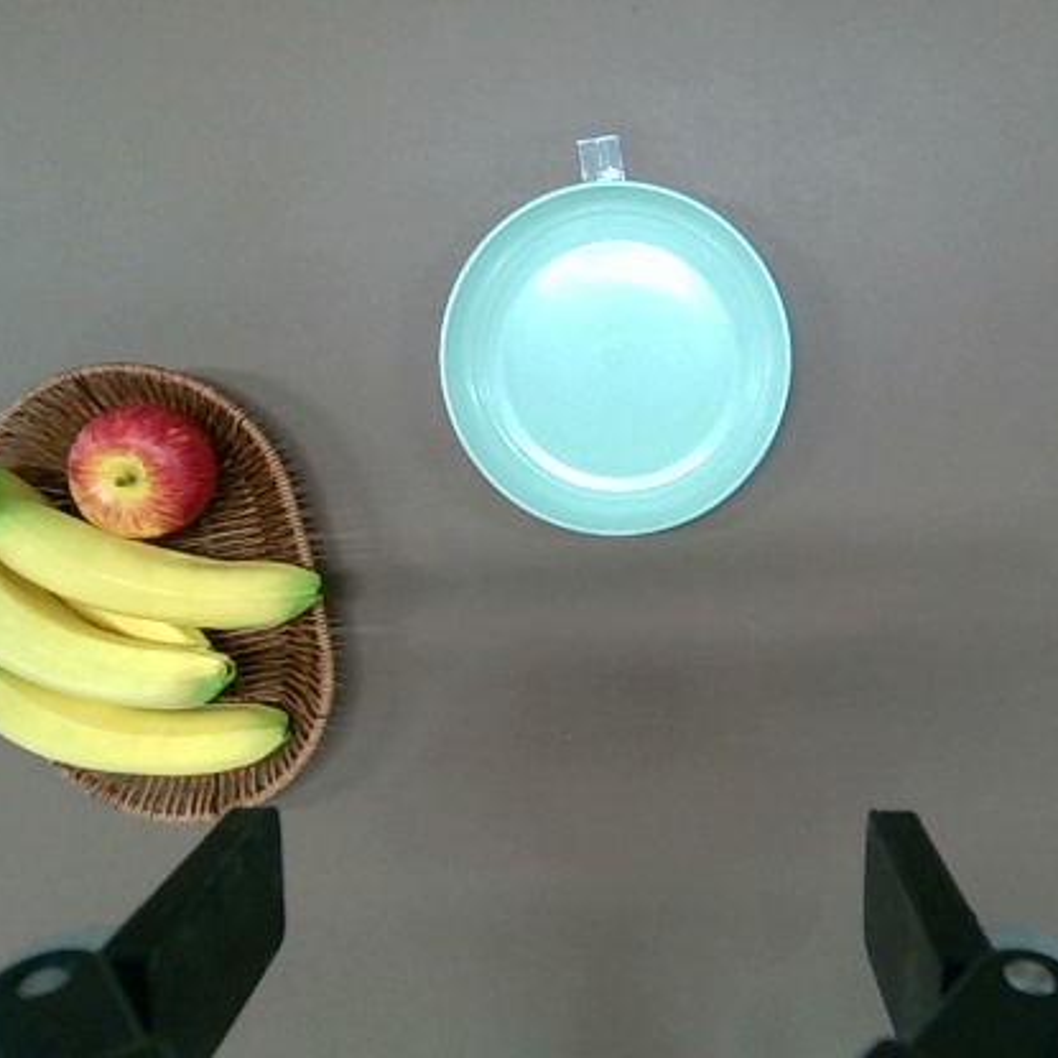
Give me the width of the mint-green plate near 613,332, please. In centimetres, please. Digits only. 20
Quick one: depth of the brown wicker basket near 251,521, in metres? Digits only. 0.59
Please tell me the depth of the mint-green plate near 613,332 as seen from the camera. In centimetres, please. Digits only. 57
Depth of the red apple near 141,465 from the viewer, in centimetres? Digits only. 53
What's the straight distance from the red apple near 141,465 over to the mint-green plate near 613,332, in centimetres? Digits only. 27
